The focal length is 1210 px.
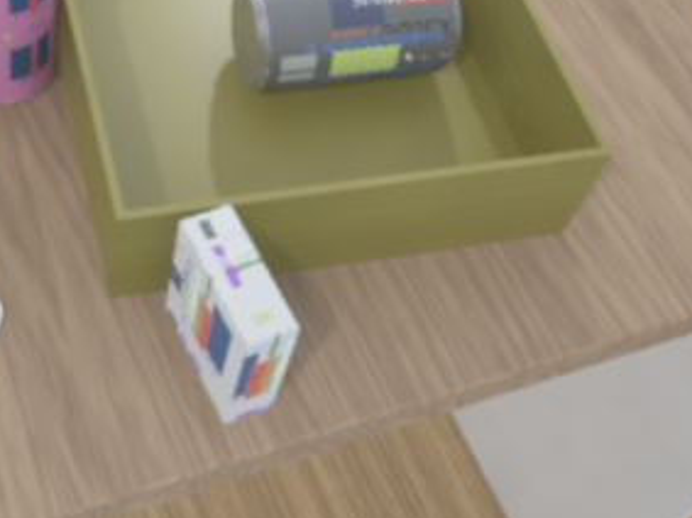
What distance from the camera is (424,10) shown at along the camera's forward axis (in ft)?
2.298

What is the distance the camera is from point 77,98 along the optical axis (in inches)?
25.49

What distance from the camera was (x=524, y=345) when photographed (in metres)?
0.670

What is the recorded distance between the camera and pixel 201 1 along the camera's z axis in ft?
2.471

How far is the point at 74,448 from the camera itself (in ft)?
1.915

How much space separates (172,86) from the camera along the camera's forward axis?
2.335ft
